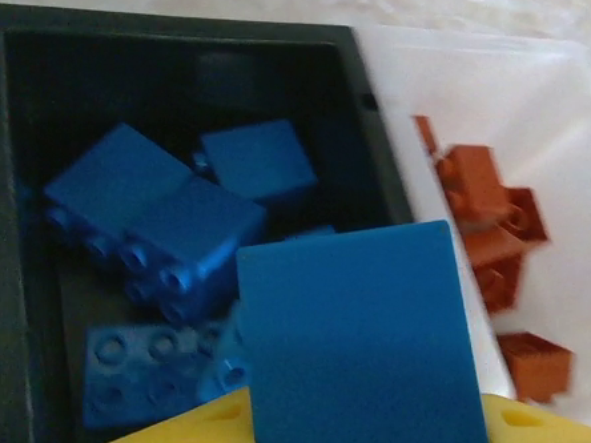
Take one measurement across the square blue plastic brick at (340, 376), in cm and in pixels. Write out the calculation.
Physical size ≈ 3.1 cm
Endpoints: (250, 387), (473, 360)
Size in the image = √((473 − 250)² + (387 − 360)²) = 225 px
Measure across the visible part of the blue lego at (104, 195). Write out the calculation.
Physical size ≈ 4.5 cm
Endpoints: (64, 238), (153, 143)
Size in the image = √((153 − 64)² + (238 − 143)²) = 130 px
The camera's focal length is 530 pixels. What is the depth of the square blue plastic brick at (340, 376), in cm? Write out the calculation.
Depth = focal length × physical size / size in the image = 530 × 3.1 / 225 = 7.3 cm
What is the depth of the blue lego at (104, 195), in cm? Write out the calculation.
Depth = focal length × physical size / size in the image = 530 × 4.5 / 130 = 18.3 cm
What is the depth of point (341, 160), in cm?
19.2
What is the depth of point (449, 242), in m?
0.07
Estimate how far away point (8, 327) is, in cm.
11.5
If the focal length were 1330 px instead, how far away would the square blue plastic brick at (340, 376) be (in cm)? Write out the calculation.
Depth = focal length × physical size / size in the image = 1330 × 3.1 / 225 = 18.3 cm
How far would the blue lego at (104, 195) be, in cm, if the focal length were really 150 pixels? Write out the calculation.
Depth = focal length × physical size / size in the image = 150 × 4.5 / 130 = 5.2 cm
